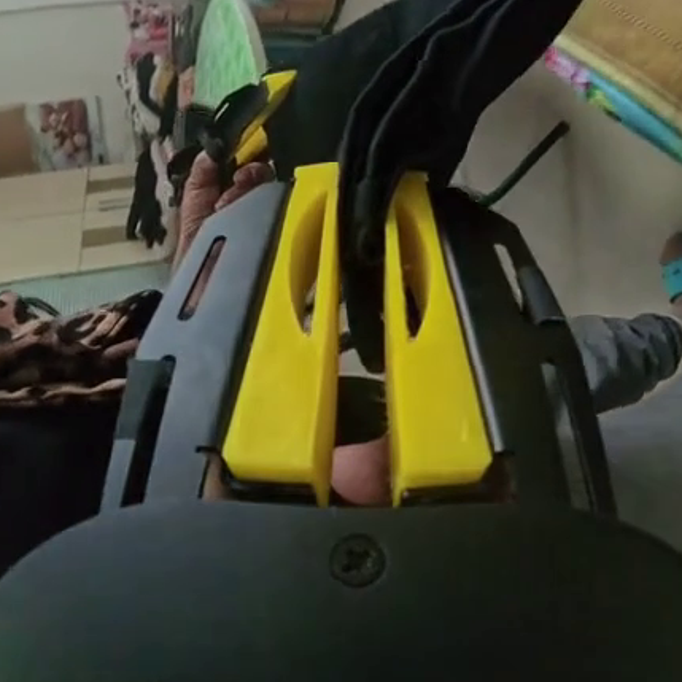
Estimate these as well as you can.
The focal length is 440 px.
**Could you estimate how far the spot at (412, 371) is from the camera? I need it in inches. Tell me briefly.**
From where the picture was taken, the spot at (412, 371) is about 3.0 in away.

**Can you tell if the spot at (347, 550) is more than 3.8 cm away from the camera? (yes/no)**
Yes.

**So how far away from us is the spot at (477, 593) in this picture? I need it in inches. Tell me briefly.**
The distance from the camera to the spot at (477, 593) is 2.0 in.

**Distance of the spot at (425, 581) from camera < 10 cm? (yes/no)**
Yes.

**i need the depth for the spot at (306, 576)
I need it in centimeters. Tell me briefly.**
Relative to the camera, the spot at (306, 576) sits at a depth of 5.2 cm.

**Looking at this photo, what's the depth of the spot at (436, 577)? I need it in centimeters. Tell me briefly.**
The range from the camera to the spot at (436, 577) is 5.2 cm.

